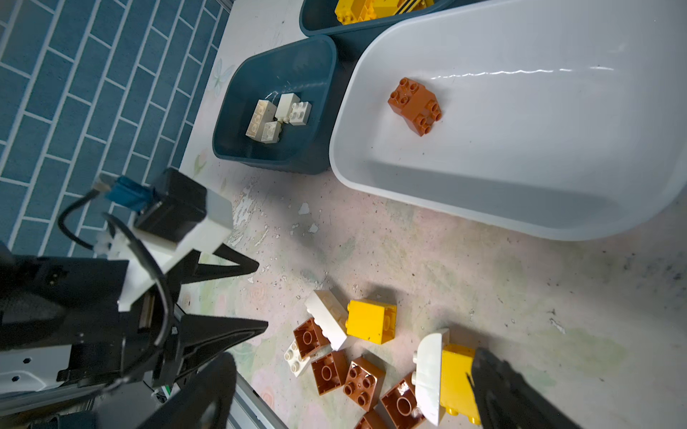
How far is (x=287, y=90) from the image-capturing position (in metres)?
0.428

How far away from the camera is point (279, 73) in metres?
0.405

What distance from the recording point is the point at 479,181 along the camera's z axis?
0.233m

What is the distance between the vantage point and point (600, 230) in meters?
0.134

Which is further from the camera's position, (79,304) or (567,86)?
(567,86)

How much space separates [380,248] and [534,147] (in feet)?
0.548

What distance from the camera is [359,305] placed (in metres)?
0.242

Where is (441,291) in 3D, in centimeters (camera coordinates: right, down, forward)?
(8.9, 6.0, 23.4)

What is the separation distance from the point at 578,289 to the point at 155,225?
0.957 ft

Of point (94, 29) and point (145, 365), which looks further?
point (94, 29)

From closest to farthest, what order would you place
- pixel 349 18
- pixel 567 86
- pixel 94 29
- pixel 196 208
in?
1. pixel 196 208
2. pixel 567 86
3. pixel 349 18
4. pixel 94 29

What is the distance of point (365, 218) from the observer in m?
0.296

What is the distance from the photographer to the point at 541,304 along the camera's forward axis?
192 millimetres

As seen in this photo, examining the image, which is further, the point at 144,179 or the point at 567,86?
the point at 144,179

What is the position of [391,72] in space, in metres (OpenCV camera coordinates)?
(0.049, -0.164, 0.281)

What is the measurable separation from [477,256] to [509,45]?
17.9 cm

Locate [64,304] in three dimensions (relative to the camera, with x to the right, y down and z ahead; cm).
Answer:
(-16.5, 4.3, 14.0)

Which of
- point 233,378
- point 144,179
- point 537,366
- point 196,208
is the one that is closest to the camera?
point 233,378

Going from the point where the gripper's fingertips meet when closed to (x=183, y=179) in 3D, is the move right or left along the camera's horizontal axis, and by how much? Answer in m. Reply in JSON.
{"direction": "left", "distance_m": 0.097}

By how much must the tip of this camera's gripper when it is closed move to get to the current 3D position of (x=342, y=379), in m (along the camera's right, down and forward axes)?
(-0.005, 0.099, 0.156)

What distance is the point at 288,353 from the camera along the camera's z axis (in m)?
0.306

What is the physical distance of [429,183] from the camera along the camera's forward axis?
259 mm

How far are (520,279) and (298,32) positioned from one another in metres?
0.520

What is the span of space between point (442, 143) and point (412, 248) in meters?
0.111

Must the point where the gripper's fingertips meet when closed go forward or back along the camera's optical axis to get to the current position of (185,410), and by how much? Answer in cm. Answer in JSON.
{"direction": "back", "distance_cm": 2.4}

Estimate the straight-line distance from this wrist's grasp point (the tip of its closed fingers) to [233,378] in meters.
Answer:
0.045

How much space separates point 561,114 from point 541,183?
0.058 meters
